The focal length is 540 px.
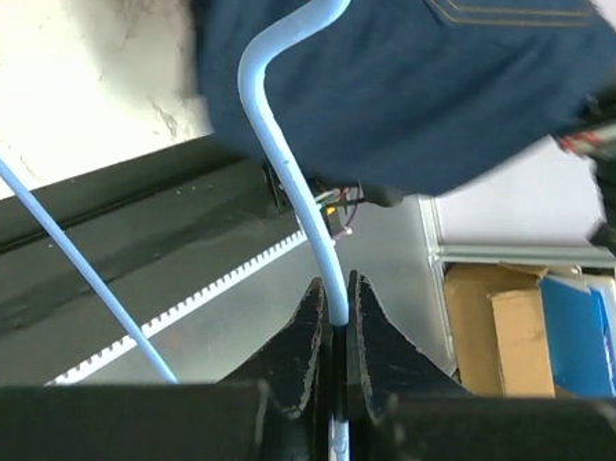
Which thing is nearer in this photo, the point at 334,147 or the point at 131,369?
the point at 334,147

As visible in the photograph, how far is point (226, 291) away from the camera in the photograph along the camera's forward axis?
1.998 feet

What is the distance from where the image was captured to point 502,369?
3.041ft

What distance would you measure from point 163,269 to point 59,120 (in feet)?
0.548

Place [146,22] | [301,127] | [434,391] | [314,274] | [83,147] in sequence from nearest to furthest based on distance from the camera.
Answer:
[434,391]
[301,127]
[83,147]
[146,22]
[314,274]

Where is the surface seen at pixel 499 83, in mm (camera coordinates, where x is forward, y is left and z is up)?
(318, -117, 90)

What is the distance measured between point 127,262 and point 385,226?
0.455 meters

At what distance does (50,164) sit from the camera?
0.465m

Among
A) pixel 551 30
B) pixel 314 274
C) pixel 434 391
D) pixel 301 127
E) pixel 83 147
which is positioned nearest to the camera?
pixel 434 391

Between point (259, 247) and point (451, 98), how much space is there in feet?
1.186

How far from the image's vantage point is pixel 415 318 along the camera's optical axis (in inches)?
37.02

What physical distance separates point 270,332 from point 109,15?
0.386 meters

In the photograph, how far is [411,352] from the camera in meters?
0.088

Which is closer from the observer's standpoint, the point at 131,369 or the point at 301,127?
the point at 301,127

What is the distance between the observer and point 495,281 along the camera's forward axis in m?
0.921

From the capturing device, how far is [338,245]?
2.525ft

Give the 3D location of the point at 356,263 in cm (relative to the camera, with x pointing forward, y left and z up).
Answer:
(80.3, -7.3, -4.9)

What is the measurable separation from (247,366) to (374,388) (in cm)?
2.2

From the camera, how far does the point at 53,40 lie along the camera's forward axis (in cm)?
46.3

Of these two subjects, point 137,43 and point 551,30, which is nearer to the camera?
point 551,30

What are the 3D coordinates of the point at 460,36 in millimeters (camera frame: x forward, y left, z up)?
(302, -89, 113)

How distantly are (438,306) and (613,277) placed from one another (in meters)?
0.305

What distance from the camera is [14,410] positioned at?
0.112 feet
